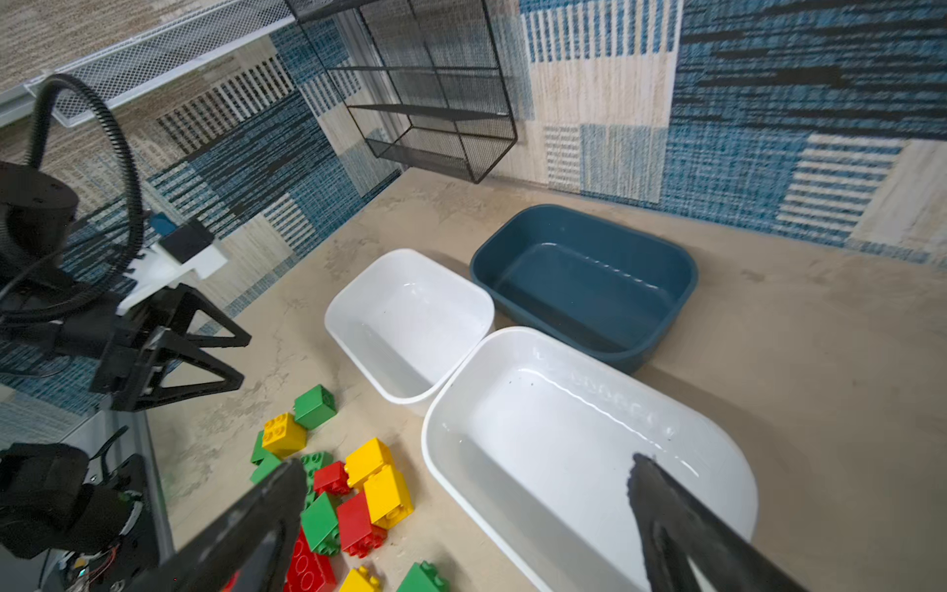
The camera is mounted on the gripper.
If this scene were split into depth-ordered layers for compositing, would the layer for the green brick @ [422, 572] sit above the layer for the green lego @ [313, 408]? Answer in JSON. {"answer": "yes"}
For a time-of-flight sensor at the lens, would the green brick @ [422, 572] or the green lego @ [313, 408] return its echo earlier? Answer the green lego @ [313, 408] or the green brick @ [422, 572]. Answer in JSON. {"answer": "the green brick"}
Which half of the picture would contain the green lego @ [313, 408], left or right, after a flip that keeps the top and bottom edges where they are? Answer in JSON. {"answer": "right"}
